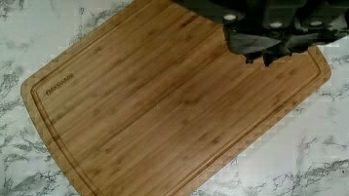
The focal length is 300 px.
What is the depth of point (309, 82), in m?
0.460
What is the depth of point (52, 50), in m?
0.477
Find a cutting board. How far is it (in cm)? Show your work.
Position in the image: (157, 117)
Endpoints: (112, 16), (230, 159)
Apparent size = sqrt((230 - 112)^2 + (159 - 16)^2) = 185 px
Actual size ≈ 29.3 cm
Distance from the camera = focal length * actual size / apparent size = 300 * 29.3 / 185 = 47.5 cm
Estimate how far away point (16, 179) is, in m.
0.447
